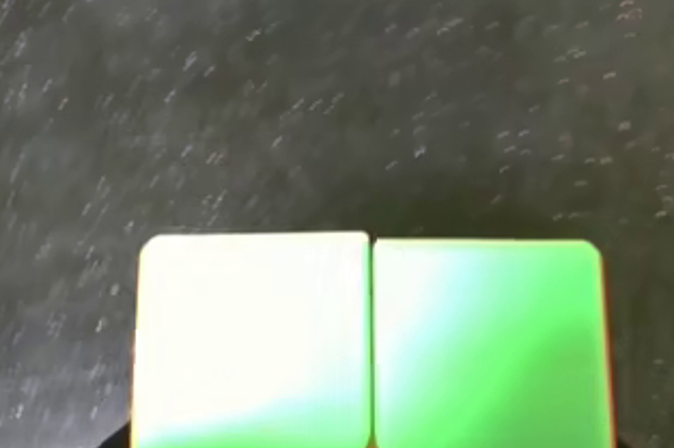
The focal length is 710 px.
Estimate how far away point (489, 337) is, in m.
0.080
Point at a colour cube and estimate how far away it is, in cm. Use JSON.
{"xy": [373, 440], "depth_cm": 7.9}
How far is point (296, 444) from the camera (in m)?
0.078
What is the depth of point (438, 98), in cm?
13.6
